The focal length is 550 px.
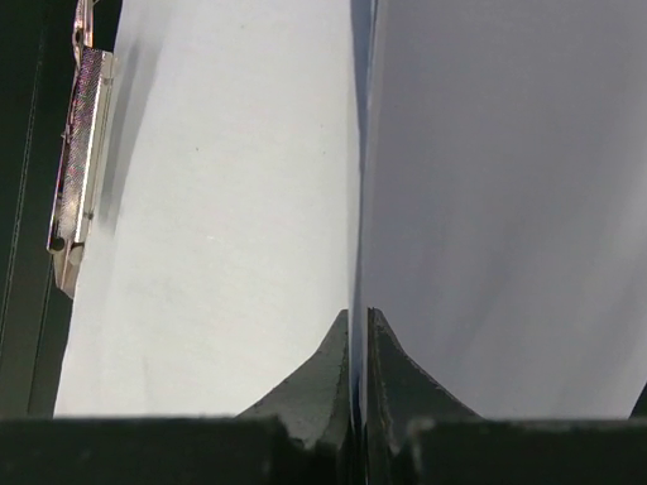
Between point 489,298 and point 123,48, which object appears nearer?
point 489,298

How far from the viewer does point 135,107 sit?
21.5 cm

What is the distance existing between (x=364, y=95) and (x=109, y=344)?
5.86 inches

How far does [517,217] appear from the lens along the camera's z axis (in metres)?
0.164

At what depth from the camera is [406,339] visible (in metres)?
0.180

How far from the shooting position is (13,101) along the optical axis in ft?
0.780

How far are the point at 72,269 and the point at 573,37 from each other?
0.208 m

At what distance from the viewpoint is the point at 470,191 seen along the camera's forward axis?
16.7 centimetres

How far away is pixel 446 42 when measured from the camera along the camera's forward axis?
0.164 meters

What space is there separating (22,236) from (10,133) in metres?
0.044

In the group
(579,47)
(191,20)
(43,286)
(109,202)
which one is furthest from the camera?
(43,286)

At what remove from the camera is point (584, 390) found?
6.50 inches

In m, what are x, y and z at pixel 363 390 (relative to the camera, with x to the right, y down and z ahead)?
(0.007, 0.024, 0.089)

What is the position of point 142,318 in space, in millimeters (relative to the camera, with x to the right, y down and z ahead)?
(-73, 31, 227)

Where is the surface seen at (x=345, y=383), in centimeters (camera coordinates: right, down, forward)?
(0.4, 2.4, 9.1)

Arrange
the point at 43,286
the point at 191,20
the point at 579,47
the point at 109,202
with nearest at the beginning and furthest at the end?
the point at 579,47 < the point at 191,20 < the point at 109,202 < the point at 43,286

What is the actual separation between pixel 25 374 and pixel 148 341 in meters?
0.073

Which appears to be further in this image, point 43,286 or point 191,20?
point 43,286

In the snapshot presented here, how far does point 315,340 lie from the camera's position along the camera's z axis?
0.654 ft

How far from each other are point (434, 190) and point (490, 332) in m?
0.049

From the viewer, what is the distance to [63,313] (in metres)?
0.244

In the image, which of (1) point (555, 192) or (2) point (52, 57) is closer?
(1) point (555, 192)

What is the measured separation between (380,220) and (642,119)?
0.082 meters
